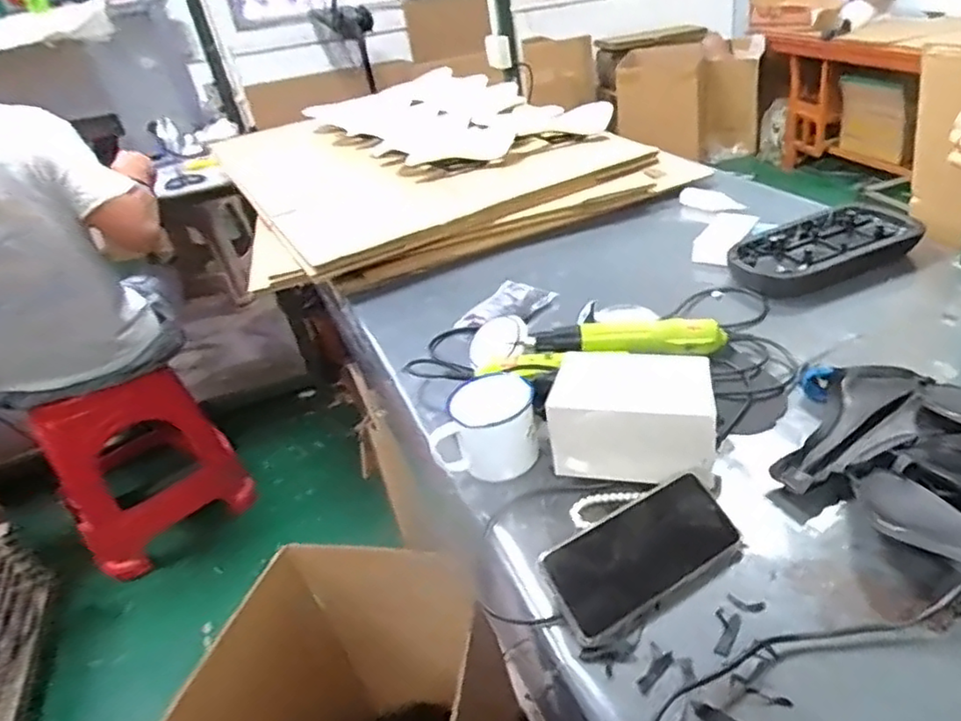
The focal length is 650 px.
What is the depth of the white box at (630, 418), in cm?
65.0
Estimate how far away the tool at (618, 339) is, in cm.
80.2
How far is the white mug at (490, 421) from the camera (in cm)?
67.3
